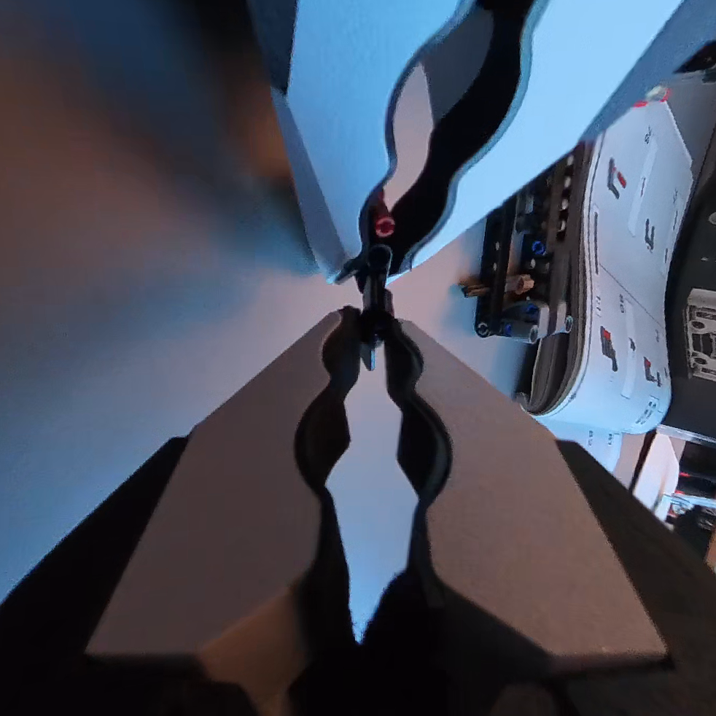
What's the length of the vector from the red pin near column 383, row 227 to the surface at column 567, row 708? My estimate is 0.110 m.
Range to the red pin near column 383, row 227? It's about 0.144 m away.
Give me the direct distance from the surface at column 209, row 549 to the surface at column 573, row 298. It comes to 0.229 m.
